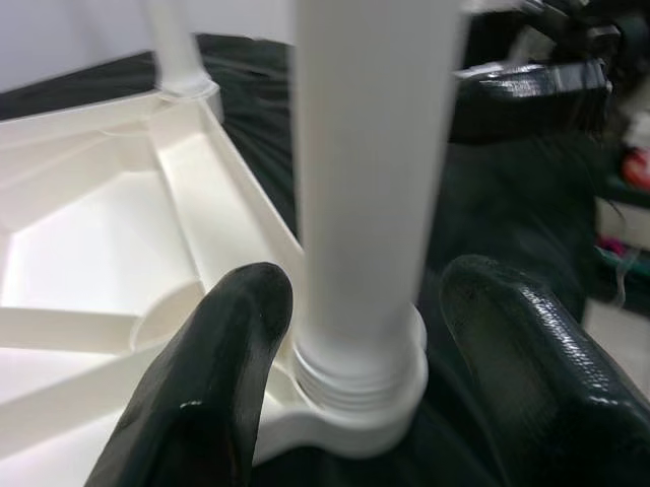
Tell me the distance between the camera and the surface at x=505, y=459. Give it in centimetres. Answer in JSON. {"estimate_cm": 7.1}
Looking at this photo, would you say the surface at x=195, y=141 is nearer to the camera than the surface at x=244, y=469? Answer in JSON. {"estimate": false}
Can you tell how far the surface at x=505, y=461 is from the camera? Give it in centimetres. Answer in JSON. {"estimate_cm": 7.1}
